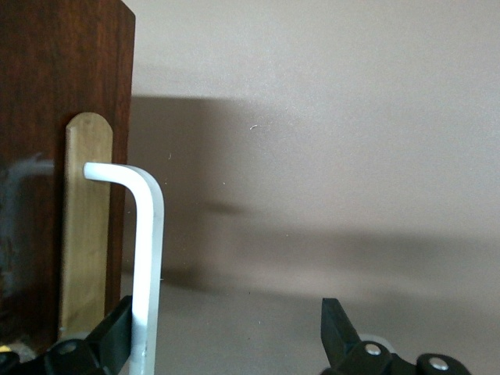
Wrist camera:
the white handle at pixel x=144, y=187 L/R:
left
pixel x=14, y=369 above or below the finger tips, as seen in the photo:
below
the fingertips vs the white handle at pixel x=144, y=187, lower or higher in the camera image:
lower
